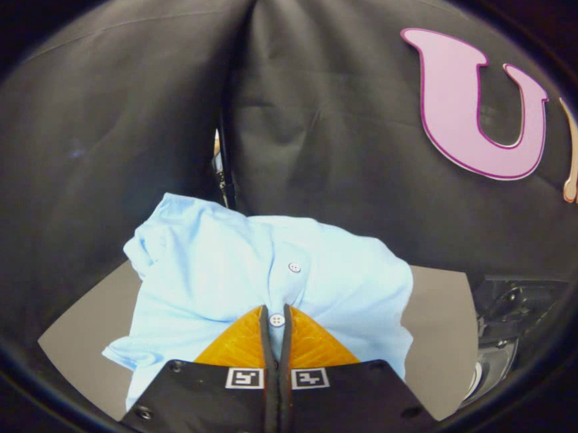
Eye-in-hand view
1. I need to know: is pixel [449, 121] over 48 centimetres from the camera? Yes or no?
No
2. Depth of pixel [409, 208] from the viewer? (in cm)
37
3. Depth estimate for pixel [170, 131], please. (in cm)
23
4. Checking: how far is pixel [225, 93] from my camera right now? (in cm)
30
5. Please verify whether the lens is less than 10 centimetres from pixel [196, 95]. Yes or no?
No
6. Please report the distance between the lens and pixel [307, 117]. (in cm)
33
